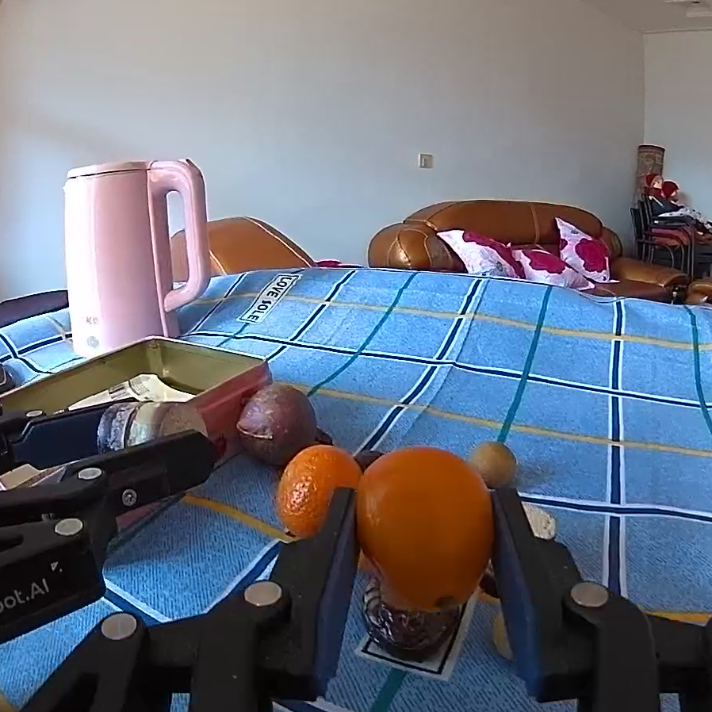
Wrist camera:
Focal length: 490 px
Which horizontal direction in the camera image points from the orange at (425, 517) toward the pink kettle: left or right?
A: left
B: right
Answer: A: left
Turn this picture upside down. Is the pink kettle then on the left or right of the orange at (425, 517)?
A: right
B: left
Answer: A: right
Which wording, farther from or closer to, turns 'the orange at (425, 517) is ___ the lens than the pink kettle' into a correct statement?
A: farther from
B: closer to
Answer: B: closer to
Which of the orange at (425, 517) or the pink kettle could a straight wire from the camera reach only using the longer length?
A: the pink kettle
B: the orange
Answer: A: the pink kettle
